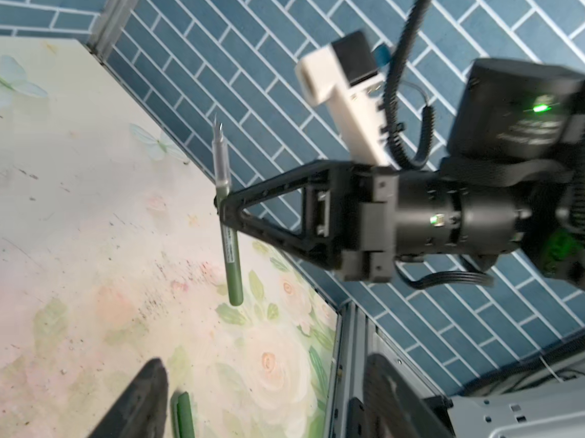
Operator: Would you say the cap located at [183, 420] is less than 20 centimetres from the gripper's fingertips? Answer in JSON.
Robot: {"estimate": false}
